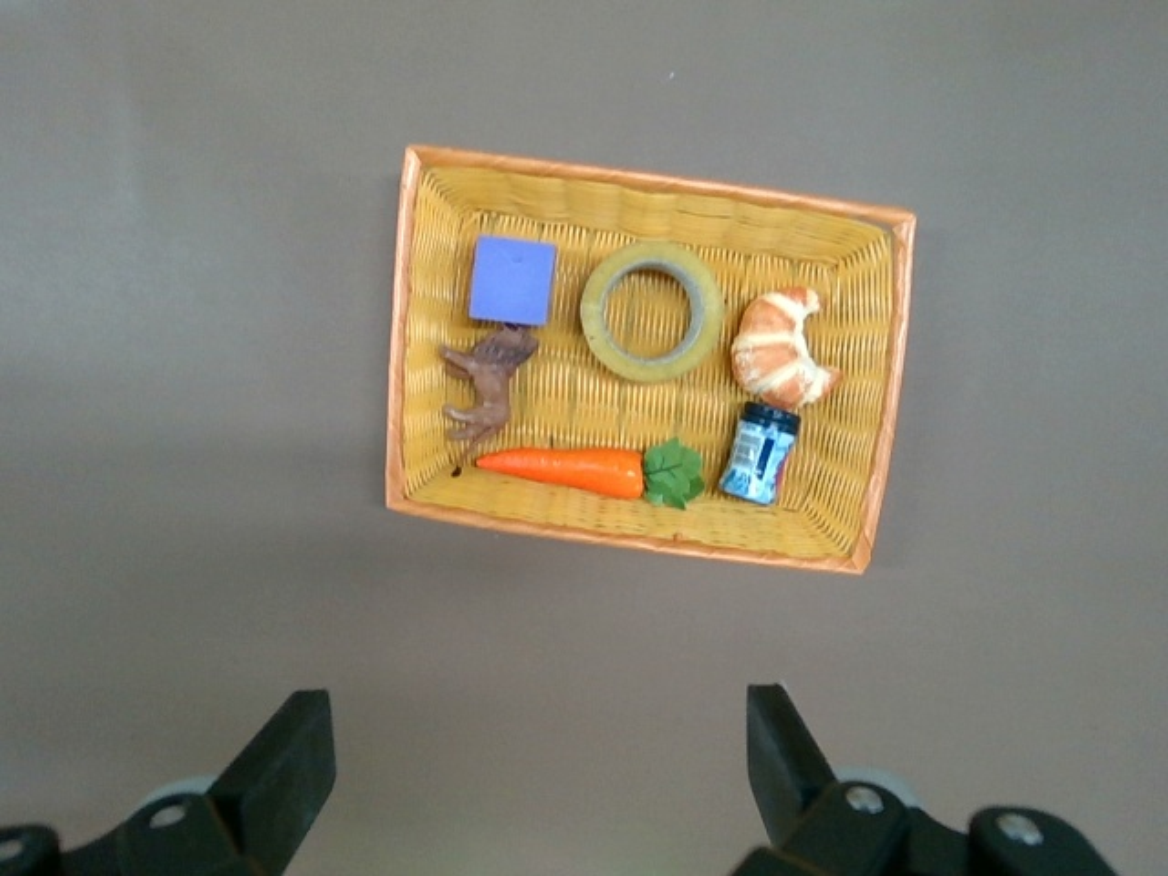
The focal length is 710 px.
From the gripper camera's point of view, where exactly is the tape? Please answer with x, y, z in meters using the axes x right, y up, z backward. [0.065, 0.144, -0.561]
